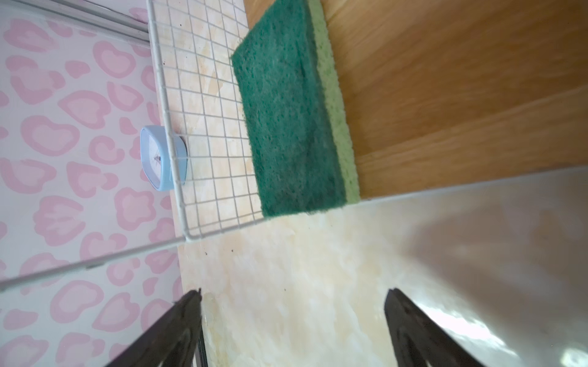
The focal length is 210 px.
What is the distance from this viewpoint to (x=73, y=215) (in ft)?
1.325

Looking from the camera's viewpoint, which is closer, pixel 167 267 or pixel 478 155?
pixel 478 155

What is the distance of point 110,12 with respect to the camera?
423 mm

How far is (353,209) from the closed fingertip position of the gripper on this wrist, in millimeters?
66

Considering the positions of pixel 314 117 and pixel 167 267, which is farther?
pixel 167 267

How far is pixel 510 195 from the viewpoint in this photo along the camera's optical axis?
0.273ft

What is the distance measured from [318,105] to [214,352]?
407 millimetres

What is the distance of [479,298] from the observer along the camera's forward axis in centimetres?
9.4

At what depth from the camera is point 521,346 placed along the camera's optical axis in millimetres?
85

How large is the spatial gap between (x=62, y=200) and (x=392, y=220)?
0.570 meters

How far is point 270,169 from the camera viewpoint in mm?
137

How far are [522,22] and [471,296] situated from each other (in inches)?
4.05

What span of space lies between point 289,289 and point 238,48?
189mm

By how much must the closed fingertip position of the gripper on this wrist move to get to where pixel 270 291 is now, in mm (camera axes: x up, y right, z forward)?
(-52, -22, 115)

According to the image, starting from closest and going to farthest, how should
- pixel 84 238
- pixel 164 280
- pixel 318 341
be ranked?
pixel 318 341 < pixel 84 238 < pixel 164 280

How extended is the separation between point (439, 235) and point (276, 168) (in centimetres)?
9.5

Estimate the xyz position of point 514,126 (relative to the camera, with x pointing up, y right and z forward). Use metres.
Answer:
(0.019, 0.079, 0.073)

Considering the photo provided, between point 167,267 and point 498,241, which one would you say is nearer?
point 498,241

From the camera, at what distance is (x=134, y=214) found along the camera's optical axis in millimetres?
469

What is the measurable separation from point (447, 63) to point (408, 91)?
1.6cm

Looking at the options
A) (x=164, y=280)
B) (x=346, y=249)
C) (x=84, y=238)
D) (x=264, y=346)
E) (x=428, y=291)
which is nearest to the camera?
(x=428, y=291)

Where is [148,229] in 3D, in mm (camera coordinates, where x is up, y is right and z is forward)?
(-100, -339, 486)

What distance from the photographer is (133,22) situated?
0.450 metres

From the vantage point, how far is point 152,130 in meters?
0.326

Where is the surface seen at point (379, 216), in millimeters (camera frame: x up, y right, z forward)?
(-18, 53, 123)

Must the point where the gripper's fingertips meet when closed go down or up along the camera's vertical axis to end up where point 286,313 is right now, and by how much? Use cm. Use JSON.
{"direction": "down", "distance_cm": 6.5}

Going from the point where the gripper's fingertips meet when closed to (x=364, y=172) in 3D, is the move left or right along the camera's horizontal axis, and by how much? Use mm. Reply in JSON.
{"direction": "right", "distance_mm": 40}
